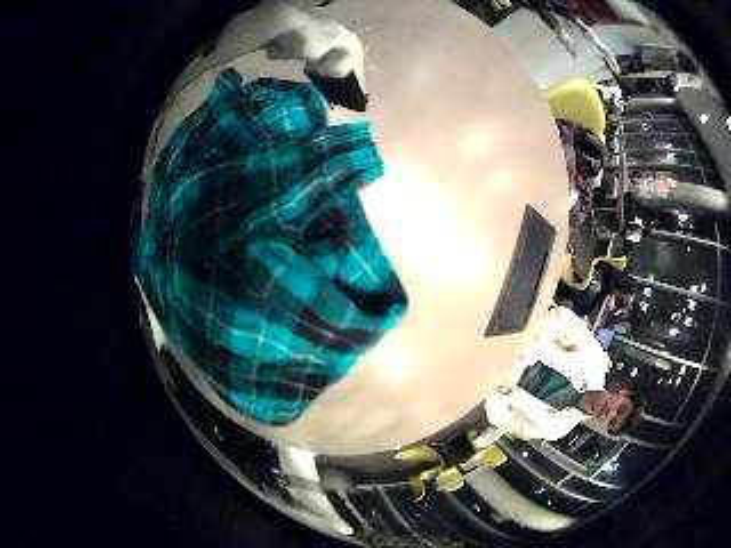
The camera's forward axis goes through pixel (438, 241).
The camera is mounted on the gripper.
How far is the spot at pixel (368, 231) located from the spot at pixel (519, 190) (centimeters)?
22.7 cm.
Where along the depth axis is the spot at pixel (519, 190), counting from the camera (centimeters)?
24.8 cm.
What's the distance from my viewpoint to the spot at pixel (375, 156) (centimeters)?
12.8 cm.
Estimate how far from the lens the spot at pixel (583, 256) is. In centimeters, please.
237.8 cm.
